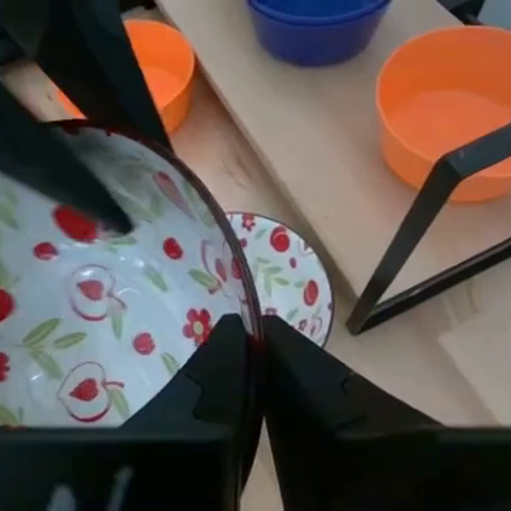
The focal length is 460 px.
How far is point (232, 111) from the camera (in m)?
0.356
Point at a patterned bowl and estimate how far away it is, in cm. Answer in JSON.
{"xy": [56, 317], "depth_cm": 15.0}
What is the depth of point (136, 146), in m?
0.118
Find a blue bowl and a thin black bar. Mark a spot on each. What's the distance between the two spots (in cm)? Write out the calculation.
Blue bowl: pixel (304, 40), depth ≈ 33.2 cm
Thin black bar: pixel (479, 155), depth ≈ 14.7 cm
Gap across the image ≈ 12.7 cm
Depth gap = 33.2 - 14.7 = 18.5 cm
Straight-line distance = √(gap across the image² + depth gap²) = √(12.7² + 18.5²) = 22.4 cm
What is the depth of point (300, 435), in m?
0.073
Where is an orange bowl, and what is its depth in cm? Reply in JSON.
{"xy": [469, 77], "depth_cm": 31.1}
